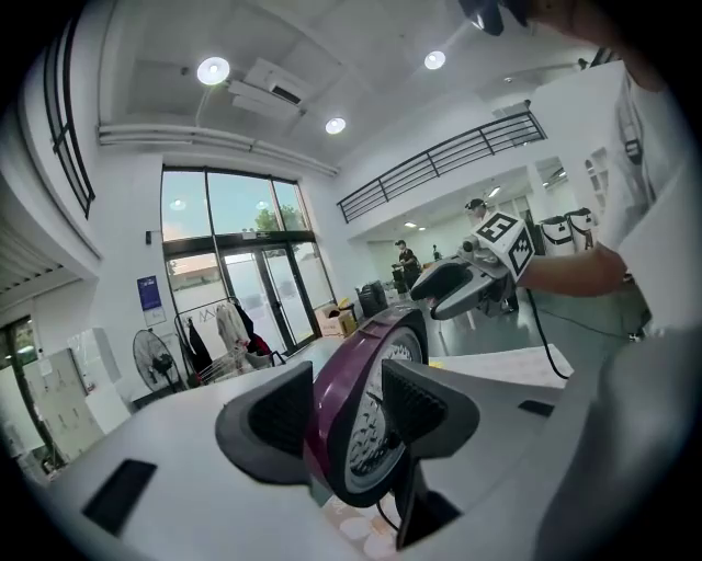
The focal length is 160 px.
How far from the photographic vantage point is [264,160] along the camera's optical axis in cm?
329.6

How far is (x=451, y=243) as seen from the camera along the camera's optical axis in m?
5.874

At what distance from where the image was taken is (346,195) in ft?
16.366

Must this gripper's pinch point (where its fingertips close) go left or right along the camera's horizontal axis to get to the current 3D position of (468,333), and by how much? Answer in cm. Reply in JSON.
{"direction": "right", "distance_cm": 168.8}

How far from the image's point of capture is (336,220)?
16.283ft

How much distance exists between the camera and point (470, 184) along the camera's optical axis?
10.083 ft

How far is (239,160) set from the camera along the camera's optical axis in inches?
110.72

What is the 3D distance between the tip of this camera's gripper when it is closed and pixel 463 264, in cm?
23.0

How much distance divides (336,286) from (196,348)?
11.201 feet

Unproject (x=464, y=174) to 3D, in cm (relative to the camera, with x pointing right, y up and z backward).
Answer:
(284.4, 257.0, -307.6)

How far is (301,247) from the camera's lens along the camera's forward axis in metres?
4.151

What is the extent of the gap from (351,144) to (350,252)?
3.518 m

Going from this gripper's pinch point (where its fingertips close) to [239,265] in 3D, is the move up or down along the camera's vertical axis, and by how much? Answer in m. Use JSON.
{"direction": "up", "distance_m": 0.354}

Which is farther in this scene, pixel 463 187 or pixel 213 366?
pixel 463 187

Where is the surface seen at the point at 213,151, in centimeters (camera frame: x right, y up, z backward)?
(-272.5, 267.1, -231.5)

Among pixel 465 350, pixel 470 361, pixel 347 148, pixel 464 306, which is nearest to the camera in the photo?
pixel 464 306

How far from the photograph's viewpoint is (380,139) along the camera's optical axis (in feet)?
12.925

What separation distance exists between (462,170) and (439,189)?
2.457 ft

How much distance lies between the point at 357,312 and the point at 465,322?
9.099 ft

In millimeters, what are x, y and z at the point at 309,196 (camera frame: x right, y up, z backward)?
(-1018, 2387, -4309)

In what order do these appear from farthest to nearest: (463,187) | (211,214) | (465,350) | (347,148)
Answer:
(347,148)
(463,187)
(211,214)
(465,350)

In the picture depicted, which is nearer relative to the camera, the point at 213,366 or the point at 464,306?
the point at 464,306

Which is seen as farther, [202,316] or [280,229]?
[280,229]

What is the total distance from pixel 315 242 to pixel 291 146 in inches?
115.74

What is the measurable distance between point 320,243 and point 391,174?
277.5 cm

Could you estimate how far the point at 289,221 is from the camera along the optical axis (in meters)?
4.043

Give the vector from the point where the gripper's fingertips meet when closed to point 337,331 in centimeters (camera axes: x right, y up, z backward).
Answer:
(-20.3, -105.2, -343.9)
